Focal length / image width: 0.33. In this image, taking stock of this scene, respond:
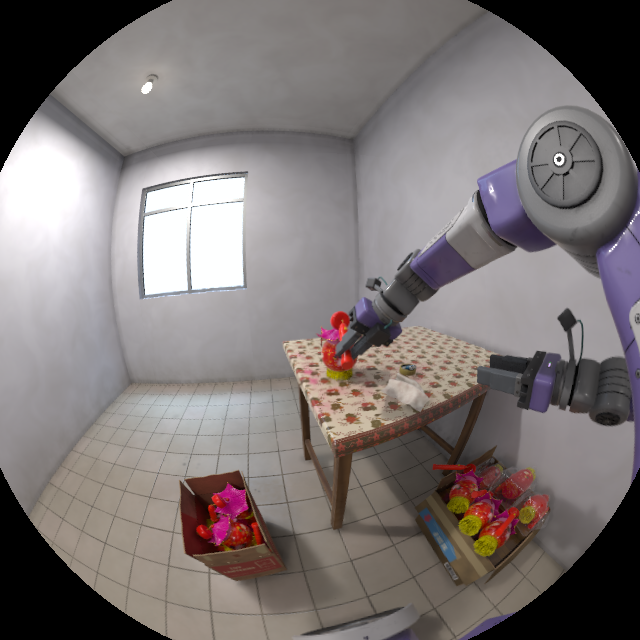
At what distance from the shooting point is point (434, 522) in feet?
1.44

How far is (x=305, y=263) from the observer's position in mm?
2001

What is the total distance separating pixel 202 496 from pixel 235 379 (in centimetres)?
160.4

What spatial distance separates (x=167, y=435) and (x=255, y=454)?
2.390 feet

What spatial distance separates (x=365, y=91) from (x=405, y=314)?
2007 mm

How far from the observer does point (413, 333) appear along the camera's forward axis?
106.8 cm

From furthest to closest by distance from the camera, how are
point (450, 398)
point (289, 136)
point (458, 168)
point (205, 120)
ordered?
point (289, 136) > point (205, 120) > point (458, 168) > point (450, 398)

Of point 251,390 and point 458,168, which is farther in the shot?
point 251,390

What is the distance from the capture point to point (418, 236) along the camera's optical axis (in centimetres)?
120.7

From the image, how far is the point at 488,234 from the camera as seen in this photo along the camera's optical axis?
13.8 centimetres

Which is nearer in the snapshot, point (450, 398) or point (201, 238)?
point (450, 398)

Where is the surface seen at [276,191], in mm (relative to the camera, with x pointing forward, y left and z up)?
(1773, 422, 1247)

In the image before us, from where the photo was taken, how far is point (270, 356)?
210.5 cm

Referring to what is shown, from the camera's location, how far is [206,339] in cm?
190.2

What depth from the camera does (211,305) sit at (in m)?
1.85

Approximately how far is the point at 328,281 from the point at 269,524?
2.00 m

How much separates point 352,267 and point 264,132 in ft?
5.89

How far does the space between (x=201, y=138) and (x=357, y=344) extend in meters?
2.57

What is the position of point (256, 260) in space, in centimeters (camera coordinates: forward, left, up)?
(187.8, 59.5, 55.8)

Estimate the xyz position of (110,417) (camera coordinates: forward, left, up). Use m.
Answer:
(1.096, 1.895, -0.882)

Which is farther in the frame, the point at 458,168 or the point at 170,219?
the point at 170,219

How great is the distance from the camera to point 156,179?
1.39 metres

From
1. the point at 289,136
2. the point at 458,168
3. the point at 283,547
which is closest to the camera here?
the point at 283,547
